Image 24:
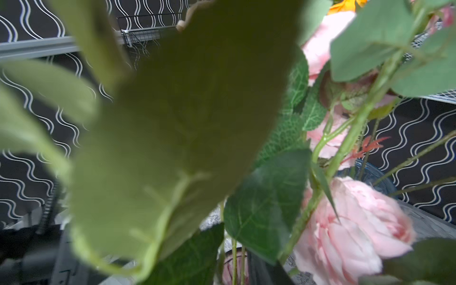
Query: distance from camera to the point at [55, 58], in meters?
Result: 0.400 metres
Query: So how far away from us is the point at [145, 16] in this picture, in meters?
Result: 0.510 metres
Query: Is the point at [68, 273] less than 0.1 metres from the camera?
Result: nope
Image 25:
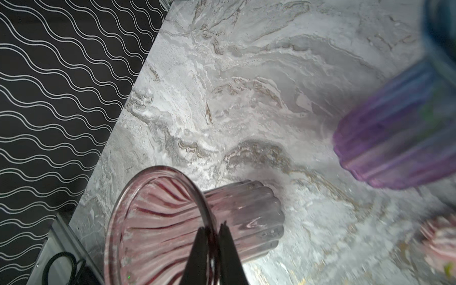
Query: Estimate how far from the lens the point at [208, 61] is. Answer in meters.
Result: 0.417 metres
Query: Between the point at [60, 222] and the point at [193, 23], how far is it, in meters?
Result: 0.660 metres
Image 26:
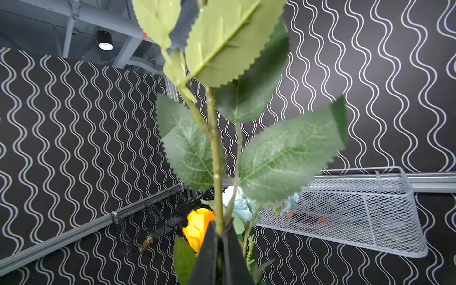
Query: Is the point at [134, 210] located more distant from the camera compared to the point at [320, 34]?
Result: yep
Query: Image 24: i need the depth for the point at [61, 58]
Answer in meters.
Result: 0.407 metres
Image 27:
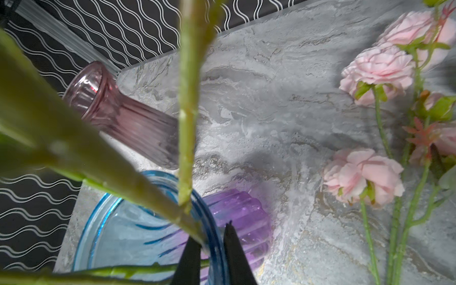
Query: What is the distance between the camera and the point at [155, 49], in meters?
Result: 0.573 metres
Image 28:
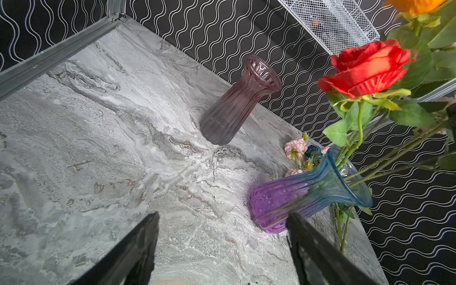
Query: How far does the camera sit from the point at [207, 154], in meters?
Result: 0.412 metres
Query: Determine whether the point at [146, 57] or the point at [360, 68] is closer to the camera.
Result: the point at [360, 68]
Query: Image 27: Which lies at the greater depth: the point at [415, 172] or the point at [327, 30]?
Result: the point at [327, 30]
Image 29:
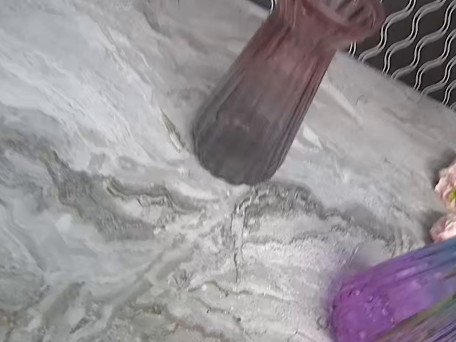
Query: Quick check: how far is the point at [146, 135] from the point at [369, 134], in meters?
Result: 0.334 metres
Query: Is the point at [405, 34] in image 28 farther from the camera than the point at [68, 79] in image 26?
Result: nope
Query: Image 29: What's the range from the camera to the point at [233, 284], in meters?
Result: 0.372 metres
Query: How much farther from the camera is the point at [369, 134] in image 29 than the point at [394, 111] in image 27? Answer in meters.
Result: 0.316 metres
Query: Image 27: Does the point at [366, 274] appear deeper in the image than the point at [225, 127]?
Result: nope
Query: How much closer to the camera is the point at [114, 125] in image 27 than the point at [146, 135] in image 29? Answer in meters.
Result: 0.194 metres
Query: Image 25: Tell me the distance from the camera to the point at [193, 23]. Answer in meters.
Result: 0.472 metres
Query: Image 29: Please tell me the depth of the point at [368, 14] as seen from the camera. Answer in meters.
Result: 0.311 metres
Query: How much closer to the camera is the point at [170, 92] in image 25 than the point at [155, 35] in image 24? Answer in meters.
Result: 0.096 metres
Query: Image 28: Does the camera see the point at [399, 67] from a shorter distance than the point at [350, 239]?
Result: yep
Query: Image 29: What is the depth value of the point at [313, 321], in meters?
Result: 0.378 metres
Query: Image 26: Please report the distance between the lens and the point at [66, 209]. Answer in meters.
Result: 0.510 metres
